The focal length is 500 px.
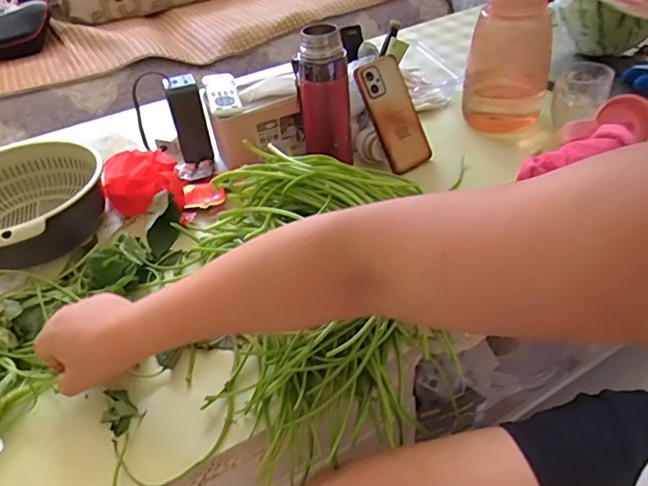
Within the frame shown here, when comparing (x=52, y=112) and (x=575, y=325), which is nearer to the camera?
(x=575, y=325)

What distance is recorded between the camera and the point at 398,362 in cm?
51.0

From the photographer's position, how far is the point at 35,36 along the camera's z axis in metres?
1.388

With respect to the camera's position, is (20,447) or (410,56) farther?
(410,56)

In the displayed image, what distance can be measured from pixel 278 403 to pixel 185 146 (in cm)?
48.7

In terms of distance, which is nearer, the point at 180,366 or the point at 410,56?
the point at 180,366

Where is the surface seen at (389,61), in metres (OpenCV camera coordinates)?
(0.093, -0.260, 0.722)

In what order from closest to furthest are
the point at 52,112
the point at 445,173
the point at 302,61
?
the point at 302,61 < the point at 445,173 < the point at 52,112

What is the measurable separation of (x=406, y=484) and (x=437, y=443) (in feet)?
0.193

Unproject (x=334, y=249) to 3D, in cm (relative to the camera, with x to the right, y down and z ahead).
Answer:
(0.7, 0.4, 36.1)

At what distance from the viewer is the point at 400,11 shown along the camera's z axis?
1678mm

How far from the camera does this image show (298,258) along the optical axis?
1.222 ft

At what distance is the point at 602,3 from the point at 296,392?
904mm

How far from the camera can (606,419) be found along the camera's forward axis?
0.480m

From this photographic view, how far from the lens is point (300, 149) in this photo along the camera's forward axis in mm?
756

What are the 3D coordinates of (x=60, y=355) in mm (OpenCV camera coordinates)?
(-227, 97, 429)

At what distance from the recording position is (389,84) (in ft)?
2.365

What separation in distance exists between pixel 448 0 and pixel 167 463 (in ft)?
5.725

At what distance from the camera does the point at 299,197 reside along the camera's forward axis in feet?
1.888

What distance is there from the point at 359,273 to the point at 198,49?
134.3cm

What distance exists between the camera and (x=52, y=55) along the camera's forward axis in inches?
56.43

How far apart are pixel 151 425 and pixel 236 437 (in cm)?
8.2

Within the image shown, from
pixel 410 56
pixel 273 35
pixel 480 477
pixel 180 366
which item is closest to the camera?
pixel 480 477
